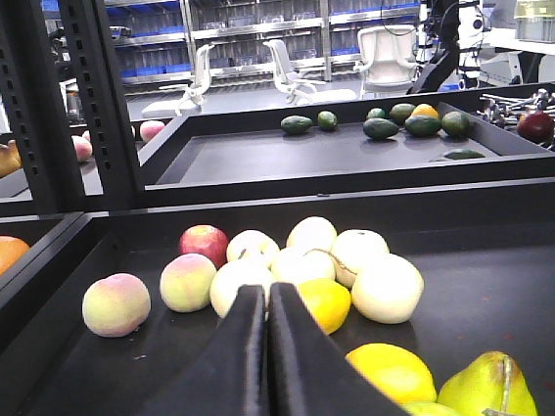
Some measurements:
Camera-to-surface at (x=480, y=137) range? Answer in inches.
48.4 inches.
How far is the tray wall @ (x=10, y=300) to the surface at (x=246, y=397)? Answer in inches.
23.9 inches.
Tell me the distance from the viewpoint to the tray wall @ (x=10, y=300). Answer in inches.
22.9 inches.
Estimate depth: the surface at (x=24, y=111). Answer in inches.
31.2 inches.
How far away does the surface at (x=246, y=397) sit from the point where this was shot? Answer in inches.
2.8 inches.
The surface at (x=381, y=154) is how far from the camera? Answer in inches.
48.1 inches.
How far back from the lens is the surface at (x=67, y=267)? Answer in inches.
28.4 inches.
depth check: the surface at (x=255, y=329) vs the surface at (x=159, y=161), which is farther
The surface at (x=159, y=161).
